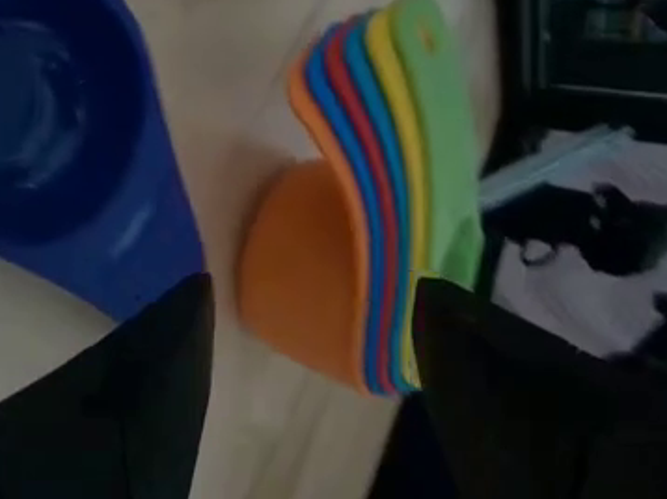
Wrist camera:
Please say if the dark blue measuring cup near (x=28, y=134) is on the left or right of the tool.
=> Left.
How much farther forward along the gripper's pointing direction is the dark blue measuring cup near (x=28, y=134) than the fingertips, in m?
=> 0.025m.
